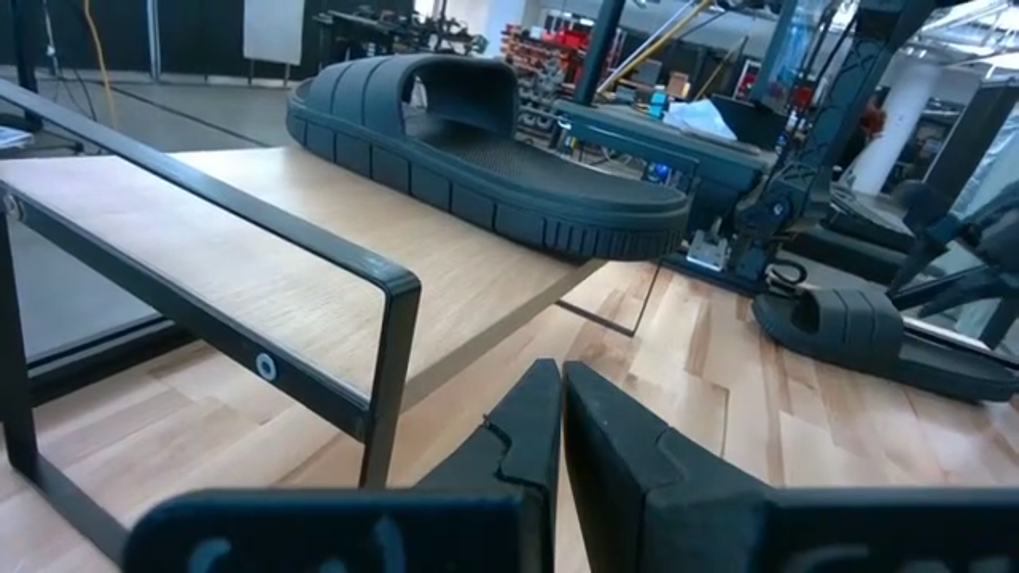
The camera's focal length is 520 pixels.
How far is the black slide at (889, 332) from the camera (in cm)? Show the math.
Real span ≈ 7.1 cm
Edge pixels: (877, 375), (896, 309)
Span in the image = √((896 − 877)² + (375 − 309)²) = 69 px
Distance from the camera = focal length × real span / span in the image = 520 × 7.1 / 69 = 53.5 cm
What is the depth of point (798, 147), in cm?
62.9
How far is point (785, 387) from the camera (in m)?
0.455
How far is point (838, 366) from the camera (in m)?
0.514
